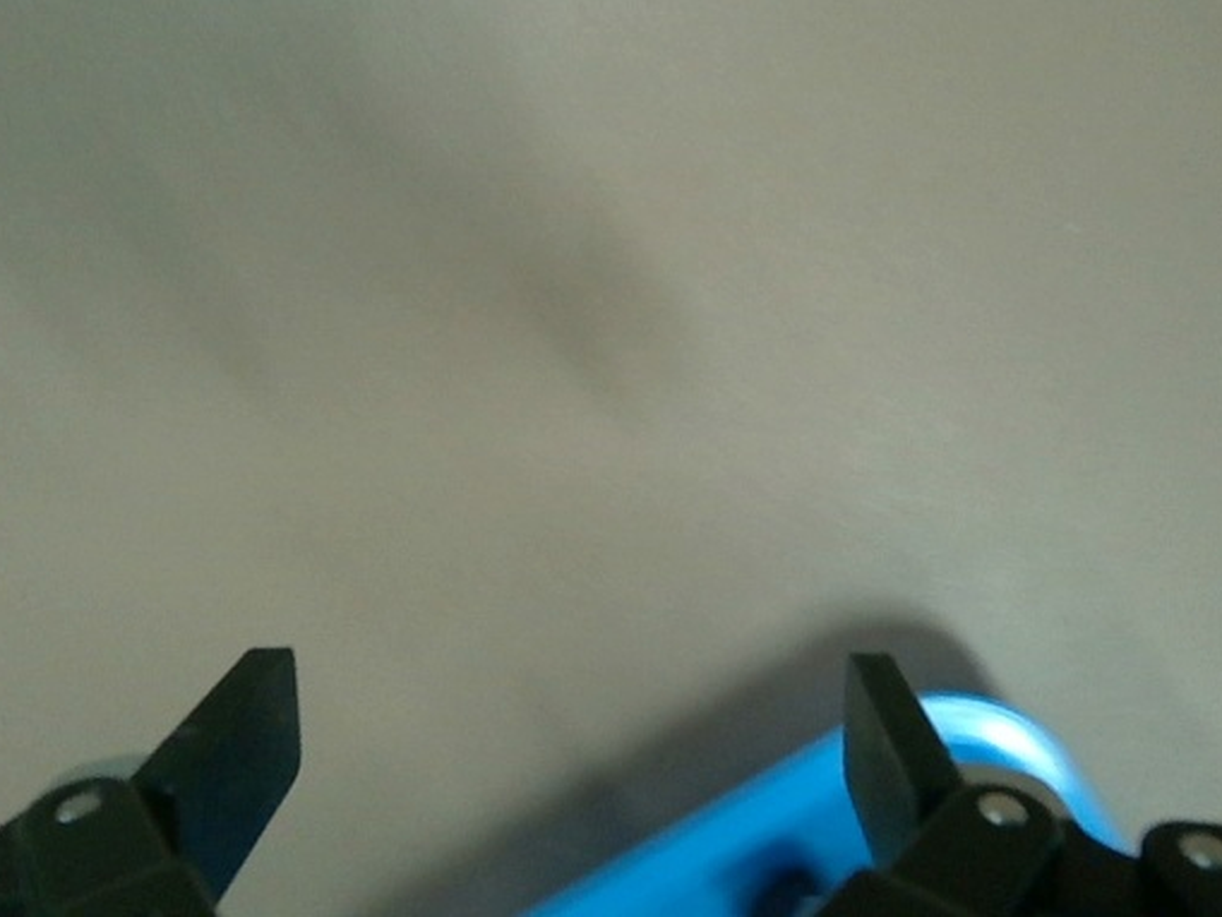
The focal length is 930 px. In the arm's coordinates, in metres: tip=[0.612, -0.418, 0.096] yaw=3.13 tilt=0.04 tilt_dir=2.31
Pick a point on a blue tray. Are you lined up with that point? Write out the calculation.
Blue tray: pixel (752, 838)
Where the gripper would land: (584, 529)
Offset right in the image: about 0.044 m
Offset up in the image: about -0.075 m
Image right, in the arm's axes = (cos(yaw), sin(yaw)) = (cos(3.13), sin(3.13)) = (-1.000, 0.012)
Image up, in the arm's axes = (-sin(yaw), cos(yaw)) = (-0.012, -1.000)
Move = offset right * image right + offset up * image up = 0.044 * (-1.000, 0.012) + (-0.075) * (-0.012, -1.000) = (-0.043, 0.076) m
Goal = tip + move = (0.612, -0.418) + (-0.043, 0.076) = (0.569, -0.342) m
Length of the move = sqrt((-0.043)^2 + 0.076^2) = 0.087 m
Lined up (within 0.02 m)? 0.087 >= 0.02, so no
